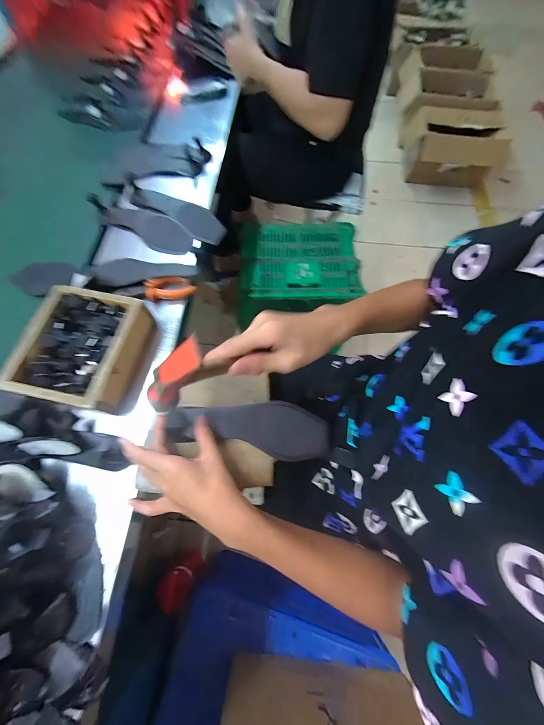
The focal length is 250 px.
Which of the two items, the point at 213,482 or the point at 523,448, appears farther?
the point at 213,482

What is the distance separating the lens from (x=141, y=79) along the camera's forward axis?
831mm

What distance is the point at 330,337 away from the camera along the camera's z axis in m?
0.279

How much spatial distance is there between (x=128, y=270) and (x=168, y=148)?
1.158 ft

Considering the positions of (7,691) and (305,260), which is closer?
(7,691)

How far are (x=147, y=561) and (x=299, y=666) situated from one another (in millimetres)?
515

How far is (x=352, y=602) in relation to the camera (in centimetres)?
29.1

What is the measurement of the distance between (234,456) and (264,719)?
1.959 ft

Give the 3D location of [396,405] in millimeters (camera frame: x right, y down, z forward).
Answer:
(162, 57, 329)

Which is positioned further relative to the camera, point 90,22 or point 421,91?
point 421,91

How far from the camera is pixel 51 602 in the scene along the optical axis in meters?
0.302

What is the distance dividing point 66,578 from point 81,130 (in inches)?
40.57

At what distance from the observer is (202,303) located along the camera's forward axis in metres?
1.209

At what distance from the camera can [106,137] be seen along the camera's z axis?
68.8cm

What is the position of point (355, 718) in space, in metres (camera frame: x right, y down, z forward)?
(0.175, 0.745, 0.529)

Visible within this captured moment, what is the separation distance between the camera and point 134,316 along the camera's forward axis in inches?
16.38

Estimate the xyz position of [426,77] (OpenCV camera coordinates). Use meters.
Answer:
(1.120, -2.067, 1.833)

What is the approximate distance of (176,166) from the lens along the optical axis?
0.615 m

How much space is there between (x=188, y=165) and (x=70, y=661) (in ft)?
2.898

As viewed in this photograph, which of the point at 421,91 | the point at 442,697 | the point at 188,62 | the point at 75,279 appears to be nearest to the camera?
the point at 442,697

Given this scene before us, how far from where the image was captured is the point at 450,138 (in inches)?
60.44

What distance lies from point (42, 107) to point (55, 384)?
0.877 metres

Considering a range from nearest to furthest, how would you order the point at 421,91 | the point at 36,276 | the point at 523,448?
1. the point at 523,448
2. the point at 36,276
3. the point at 421,91
